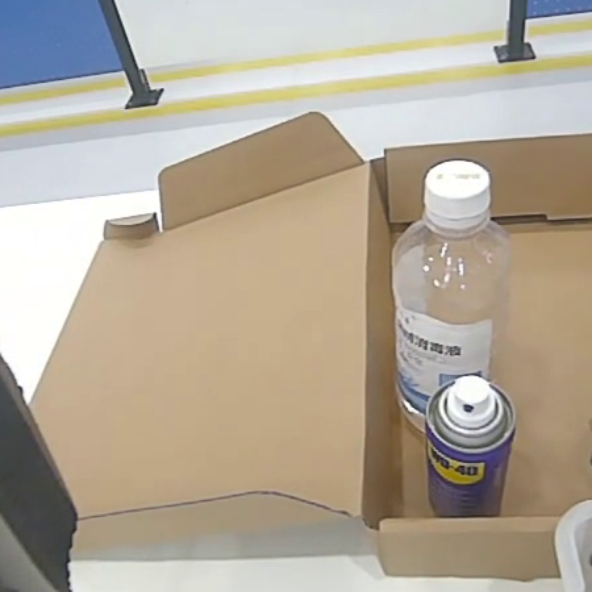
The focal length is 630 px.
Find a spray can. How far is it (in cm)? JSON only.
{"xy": [471, 417], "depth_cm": 29.6}
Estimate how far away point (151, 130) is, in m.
2.329
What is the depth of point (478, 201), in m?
0.287
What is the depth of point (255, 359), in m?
0.417
